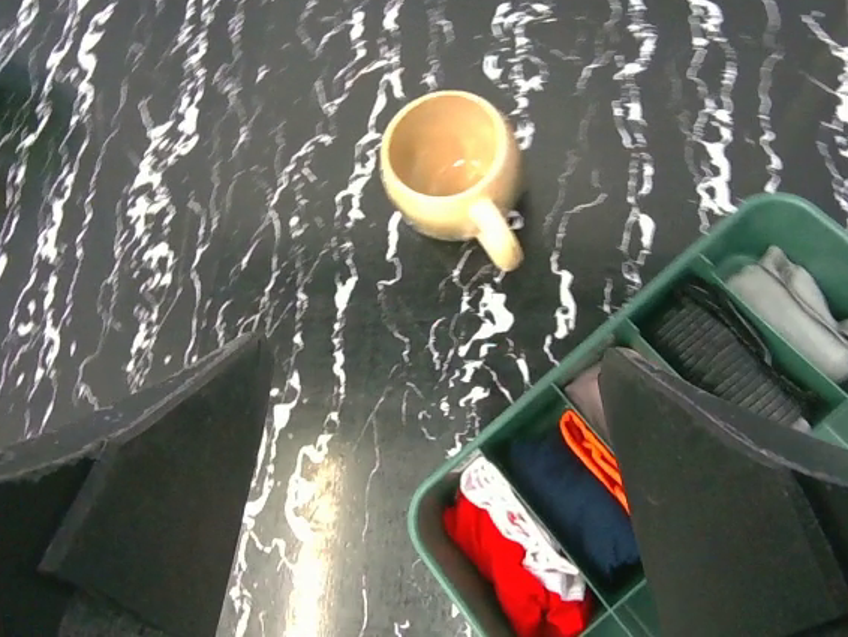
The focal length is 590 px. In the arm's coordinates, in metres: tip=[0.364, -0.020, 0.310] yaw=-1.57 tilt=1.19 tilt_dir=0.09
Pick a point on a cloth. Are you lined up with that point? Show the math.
Cloth: at (574, 505)
Where the gripper would land if it went straight down: (518, 429)
Gap right in the picture ≈ 0.032 m
Gap up in the picture ≈ -0.047 m
Picture right, in the arm's axes = (cos(yaw), sin(yaw)) = (cos(-1.57), sin(-1.57)) = (0.001, -1.000)
Picture up, in the arm's axes = (-sin(yaw), cos(yaw)) = (1.000, 0.001)
Move = gap right · picture right + gap up · picture up = 0.032 · (0.001, -1.000) + (-0.047) · (1.000, 0.001) = (-0.047, -0.032) m
Target = tip + move = (0.364, -0.020) + (-0.047, -0.032) = (0.317, -0.052) m
Distance to move = √((-0.047)² + (-0.032)²) = 0.057 m
Lined up (within 0.02 m)? 0.057 ≥ 0.02, so no
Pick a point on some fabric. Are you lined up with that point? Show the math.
Fabric: at (775, 285)
Where the gripper would land if it went straight down: (518, 429)
Gap right in the picture ≈ 0.166 m
Gap up in the picture ≈ 0.083 m
Picture right, in the arm's axes = (cos(yaw), sin(yaw)) = (cos(-1.57), sin(-1.57)) = (0.001, -1.000)
Picture up, in the arm's axes = (-sin(yaw), cos(yaw)) = (1.000, 0.001)
Move = gap right · picture right + gap up · picture up = 0.166 · (0.001, -1.000) + 0.083 · (1.000, 0.001) = (0.083, -0.166) m
Target = tip + move = (0.364, -0.020) + (0.083, -0.166) = (0.447, -0.186) m
Distance to move = √(0.083² + (-0.166)²) = 0.186 m
Lined up (within 0.02 m)? 0.186 ≥ 0.02, so no
